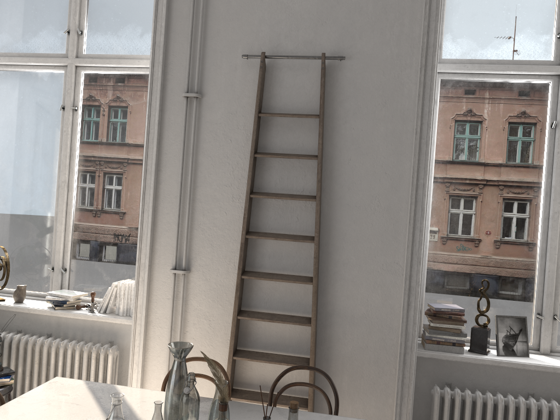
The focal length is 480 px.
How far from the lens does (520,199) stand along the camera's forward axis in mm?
3352

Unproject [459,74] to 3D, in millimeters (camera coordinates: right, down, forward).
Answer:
(1257, -979, 3403)

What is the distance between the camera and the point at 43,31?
13.0 feet

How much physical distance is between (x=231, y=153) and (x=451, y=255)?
5.56 ft

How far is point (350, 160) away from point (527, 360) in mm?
1720

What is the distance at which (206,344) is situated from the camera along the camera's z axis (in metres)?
3.19

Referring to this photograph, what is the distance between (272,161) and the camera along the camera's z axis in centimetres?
313

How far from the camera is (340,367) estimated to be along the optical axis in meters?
3.05

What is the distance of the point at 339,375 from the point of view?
3.05 metres

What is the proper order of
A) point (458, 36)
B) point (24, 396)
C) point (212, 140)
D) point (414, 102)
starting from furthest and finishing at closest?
point (458, 36)
point (212, 140)
point (414, 102)
point (24, 396)

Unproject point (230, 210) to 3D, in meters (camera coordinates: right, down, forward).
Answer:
(-0.32, -0.03, 3.17)

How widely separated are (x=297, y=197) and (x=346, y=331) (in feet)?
2.93

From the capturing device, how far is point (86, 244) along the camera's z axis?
3.89 meters

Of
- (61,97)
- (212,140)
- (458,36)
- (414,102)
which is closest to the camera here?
(414,102)

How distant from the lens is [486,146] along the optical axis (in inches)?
133

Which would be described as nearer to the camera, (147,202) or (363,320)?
(363,320)

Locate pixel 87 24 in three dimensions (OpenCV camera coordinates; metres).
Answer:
(-1.55, -1.52, 3.90)

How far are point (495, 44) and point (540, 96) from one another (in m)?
0.47

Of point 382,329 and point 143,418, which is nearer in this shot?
point 143,418

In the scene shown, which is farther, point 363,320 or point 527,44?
point 527,44

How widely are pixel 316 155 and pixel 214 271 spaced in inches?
39.8

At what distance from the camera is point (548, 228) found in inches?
130

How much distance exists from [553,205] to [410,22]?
156 centimetres
